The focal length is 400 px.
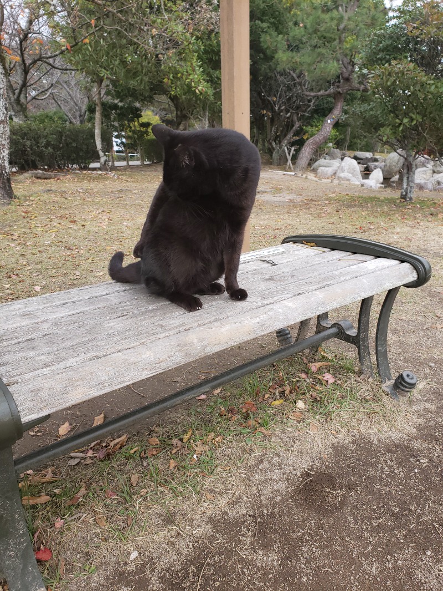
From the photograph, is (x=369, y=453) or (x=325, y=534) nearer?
(x=325, y=534)

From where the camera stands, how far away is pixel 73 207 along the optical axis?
6.63 m

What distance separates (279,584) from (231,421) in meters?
0.78

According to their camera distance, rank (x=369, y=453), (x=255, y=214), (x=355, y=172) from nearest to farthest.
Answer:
(x=369, y=453)
(x=255, y=214)
(x=355, y=172)

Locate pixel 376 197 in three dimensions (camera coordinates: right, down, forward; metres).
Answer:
(3.23, -2.03, 8.26)

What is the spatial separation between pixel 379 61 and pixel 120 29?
5.37 m

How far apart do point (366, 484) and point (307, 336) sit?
1221 millimetres

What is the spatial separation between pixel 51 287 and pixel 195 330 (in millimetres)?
2542

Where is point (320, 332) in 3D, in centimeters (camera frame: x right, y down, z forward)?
(53, 20, 211)

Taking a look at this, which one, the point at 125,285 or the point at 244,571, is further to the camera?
the point at 125,285

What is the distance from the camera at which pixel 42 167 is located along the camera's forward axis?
11375mm

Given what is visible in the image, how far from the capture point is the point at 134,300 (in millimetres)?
1572

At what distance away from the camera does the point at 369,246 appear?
2.04 metres

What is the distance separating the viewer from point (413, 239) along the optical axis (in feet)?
16.6

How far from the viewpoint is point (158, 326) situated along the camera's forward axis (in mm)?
1290

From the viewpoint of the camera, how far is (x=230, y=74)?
2.56m

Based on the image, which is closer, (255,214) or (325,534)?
(325,534)

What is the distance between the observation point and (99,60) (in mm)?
8742

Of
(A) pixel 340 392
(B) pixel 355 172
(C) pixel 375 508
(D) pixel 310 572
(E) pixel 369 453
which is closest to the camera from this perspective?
(D) pixel 310 572

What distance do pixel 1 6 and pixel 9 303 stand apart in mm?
7531

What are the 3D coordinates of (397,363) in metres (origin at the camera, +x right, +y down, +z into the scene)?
(1.07, 0.42, 2.42)

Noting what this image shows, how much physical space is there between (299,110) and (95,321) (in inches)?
620

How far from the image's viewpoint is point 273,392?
2.16 m
